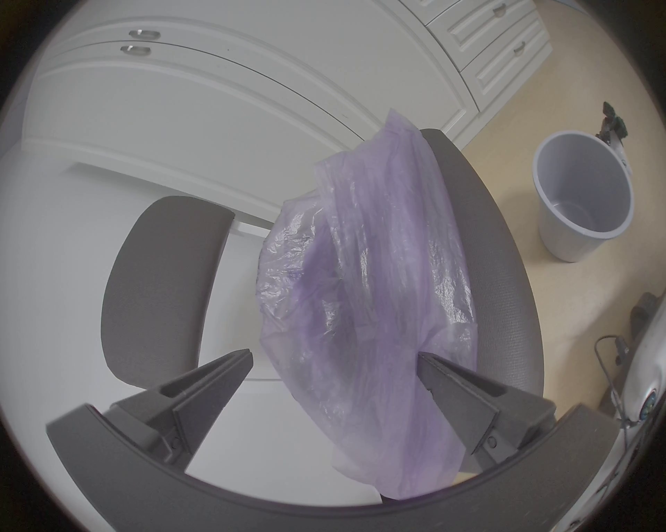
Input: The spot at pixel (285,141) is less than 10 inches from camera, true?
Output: no
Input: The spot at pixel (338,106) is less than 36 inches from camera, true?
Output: yes
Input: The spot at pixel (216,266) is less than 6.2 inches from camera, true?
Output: no
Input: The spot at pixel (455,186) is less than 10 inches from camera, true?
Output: yes
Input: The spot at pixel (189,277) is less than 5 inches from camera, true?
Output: no
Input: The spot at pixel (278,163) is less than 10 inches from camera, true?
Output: no
